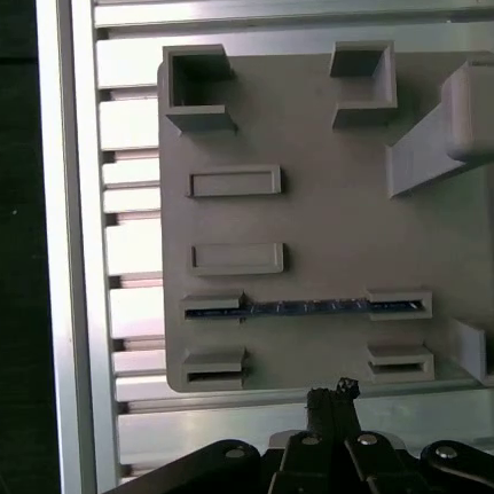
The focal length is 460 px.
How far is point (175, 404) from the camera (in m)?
0.285
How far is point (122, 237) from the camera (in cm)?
28.7
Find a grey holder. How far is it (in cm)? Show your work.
Location: (485, 120)
Endpoints: (446, 80), (473, 166)
Span in pixels = √((473 - 446)² + (166 - 80)²) = 90 px
Actual span ≈ 3.0 cm
Depth = focal length × actual span / span in pixels = 460 × 3.0 / 90 = 15.3 cm
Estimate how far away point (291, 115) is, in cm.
28.3
